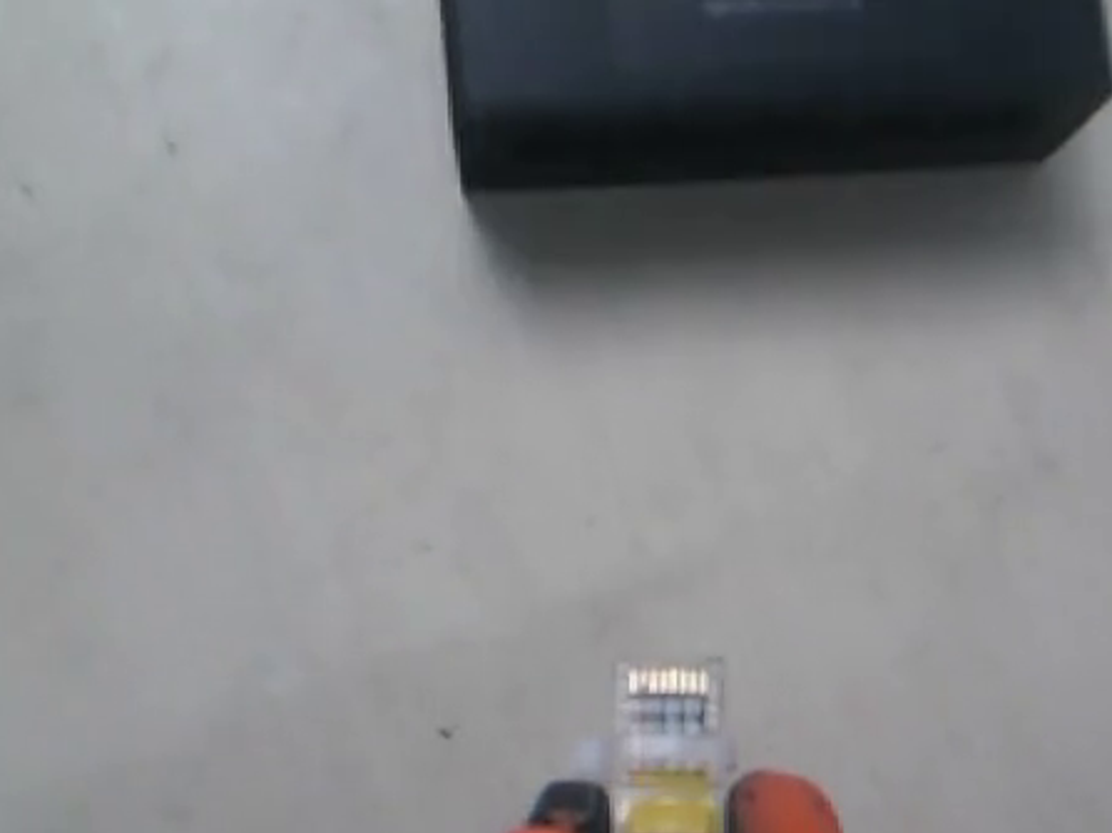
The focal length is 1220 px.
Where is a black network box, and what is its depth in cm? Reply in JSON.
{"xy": [772, 90], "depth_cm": 14.4}
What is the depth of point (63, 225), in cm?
16.0
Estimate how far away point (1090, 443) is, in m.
0.174
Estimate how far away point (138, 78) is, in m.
0.163
